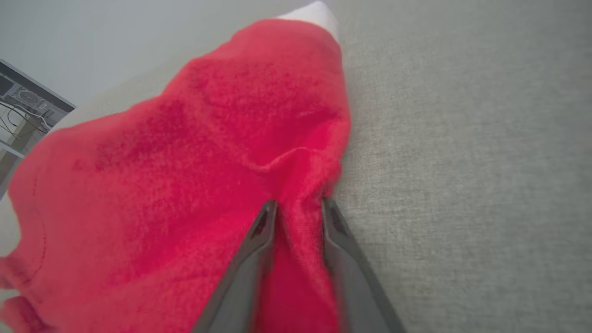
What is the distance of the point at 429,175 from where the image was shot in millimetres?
94

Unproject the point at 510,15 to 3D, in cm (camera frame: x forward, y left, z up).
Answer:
(11.5, -11.6, 9.1)

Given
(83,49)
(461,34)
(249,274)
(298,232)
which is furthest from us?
(83,49)

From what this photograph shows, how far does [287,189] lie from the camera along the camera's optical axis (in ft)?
0.326

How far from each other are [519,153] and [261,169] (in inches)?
4.05

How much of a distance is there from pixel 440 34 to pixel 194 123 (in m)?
0.143

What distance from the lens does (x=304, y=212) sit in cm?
9.1

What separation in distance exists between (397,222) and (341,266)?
3.7cm

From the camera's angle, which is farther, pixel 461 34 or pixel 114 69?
pixel 114 69

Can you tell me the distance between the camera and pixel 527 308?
0.217ft

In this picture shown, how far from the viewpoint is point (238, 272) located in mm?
68

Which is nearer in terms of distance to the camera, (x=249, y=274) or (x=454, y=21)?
(x=249, y=274)

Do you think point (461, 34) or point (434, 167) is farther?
point (461, 34)

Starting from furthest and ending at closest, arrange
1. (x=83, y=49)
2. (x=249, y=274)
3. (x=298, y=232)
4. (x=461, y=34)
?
(x=83, y=49) > (x=461, y=34) > (x=298, y=232) > (x=249, y=274)

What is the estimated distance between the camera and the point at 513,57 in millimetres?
103

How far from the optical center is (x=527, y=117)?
0.089 metres

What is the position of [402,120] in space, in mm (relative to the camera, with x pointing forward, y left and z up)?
(110, -52, 31)

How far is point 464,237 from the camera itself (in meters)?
0.080

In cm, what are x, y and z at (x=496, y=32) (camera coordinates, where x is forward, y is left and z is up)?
(11.3, -10.5, 8.0)

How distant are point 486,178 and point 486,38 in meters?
0.084

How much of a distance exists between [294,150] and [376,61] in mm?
84

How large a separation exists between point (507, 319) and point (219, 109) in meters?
0.127

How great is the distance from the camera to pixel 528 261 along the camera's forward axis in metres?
0.070
